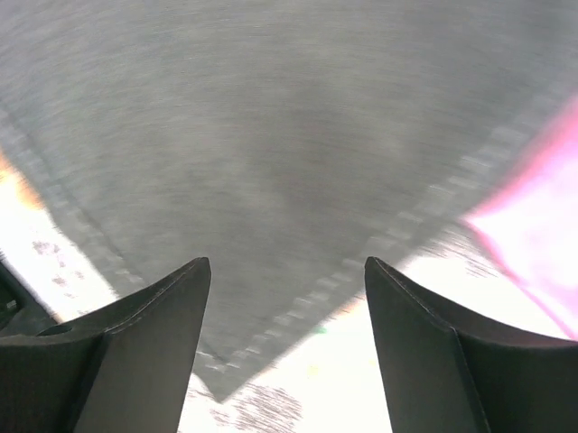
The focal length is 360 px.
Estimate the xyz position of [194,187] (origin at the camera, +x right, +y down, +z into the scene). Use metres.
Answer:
(-0.067, -0.023, 0.250)

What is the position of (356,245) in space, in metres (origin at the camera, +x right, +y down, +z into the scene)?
(0.044, 0.017, 0.236)

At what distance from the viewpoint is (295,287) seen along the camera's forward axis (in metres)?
0.249

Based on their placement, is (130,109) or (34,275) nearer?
(130,109)

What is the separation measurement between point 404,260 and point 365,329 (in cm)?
5.7

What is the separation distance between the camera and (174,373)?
0.346 feet

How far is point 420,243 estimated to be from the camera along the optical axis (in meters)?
0.229

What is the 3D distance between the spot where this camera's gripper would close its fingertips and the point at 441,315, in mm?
74

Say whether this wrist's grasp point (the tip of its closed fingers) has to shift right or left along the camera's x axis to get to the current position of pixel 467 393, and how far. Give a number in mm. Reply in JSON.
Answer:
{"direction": "right", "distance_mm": 34}

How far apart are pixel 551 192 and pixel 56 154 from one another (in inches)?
13.11

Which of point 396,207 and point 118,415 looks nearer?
point 118,415

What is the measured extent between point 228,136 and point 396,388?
0.606 feet

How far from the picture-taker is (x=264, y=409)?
0.274 m

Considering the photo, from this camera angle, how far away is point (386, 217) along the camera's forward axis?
229mm

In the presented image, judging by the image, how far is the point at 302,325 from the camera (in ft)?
0.834

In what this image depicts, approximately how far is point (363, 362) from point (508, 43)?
0.722 ft

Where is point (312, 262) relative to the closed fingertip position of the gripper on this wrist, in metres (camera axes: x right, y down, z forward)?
(0.018, 0.009, 0.094)

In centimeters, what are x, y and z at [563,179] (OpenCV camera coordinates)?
(15.3, -2.3, 19.6)

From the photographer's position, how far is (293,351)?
260mm

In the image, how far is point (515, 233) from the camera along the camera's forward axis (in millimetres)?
207

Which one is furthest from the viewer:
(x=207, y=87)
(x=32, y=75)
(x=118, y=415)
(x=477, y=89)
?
(x=32, y=75)

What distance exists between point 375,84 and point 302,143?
0.188ft

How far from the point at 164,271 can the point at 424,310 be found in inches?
8.64

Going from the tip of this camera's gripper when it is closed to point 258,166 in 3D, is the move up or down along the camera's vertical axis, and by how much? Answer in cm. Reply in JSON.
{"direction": "up", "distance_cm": 5.5}

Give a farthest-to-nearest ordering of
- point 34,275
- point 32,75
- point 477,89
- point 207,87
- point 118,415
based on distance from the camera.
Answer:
point 34,275, point 32,75, point 207,87, point 477,89, point 118,415

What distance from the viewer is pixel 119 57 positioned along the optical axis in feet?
0.795

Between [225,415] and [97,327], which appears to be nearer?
[97,327]
